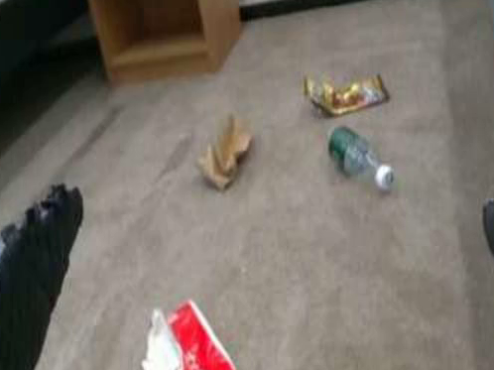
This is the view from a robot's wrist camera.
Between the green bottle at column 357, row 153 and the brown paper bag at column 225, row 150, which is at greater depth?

the brown paper bag

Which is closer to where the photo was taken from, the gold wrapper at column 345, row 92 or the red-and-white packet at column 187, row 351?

the red-and-white packet

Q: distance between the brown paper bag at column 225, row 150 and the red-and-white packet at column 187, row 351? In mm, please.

446mm

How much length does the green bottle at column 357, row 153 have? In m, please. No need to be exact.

0.15m

